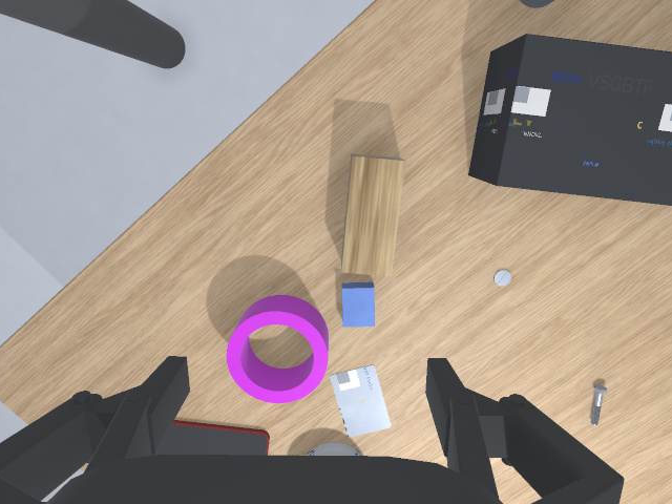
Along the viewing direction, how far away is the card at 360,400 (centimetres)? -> 54.9
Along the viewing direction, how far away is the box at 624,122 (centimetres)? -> 38.0
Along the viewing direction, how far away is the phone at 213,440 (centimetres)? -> 55.6
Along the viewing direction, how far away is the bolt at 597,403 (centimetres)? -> 53.9
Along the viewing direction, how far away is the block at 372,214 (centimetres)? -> 45.0
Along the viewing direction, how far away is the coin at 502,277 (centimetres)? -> 50.8
